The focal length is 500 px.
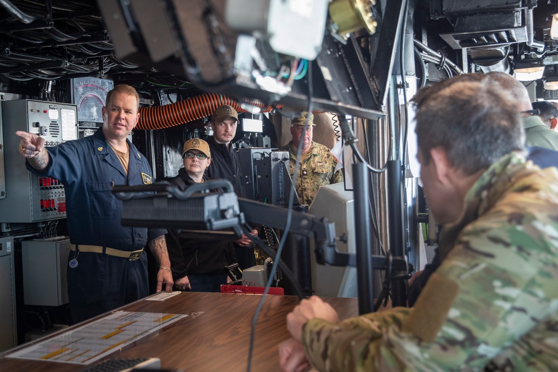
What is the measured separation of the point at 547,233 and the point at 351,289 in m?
1.37

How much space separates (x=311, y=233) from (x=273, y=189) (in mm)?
2340

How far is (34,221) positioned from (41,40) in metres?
1.45

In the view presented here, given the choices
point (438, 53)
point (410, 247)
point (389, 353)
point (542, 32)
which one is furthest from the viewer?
point (542, 32)

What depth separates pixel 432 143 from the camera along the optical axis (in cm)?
122

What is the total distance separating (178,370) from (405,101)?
1.34 m

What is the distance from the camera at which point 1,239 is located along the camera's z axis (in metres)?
4.02

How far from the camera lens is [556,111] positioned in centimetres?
483

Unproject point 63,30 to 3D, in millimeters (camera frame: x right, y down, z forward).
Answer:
(-1554, -1122, 3629)

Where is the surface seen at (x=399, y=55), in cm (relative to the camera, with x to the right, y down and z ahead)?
(56, -61, 234)

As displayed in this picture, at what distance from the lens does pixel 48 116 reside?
421 centimetres

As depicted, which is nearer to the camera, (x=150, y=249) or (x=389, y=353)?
(x=389, y=353)

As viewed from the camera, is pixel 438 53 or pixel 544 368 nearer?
pixel 544 368

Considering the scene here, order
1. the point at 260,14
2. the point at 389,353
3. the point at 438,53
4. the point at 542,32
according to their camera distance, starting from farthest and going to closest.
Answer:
1. the point at 542,32
2. the point at 438,53
3. the point at 389,353
4. the point at 260,14

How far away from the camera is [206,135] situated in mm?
5703

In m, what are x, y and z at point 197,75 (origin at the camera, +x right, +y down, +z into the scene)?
(-0.16, -0.21, 0.97)

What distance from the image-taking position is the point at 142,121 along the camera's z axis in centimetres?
489

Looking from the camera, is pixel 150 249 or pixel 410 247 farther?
pixel 150 249

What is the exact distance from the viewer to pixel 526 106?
9.25 feet

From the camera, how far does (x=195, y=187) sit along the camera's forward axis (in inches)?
48.9

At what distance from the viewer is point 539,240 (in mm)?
992

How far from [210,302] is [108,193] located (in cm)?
118

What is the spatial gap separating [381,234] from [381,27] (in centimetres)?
102
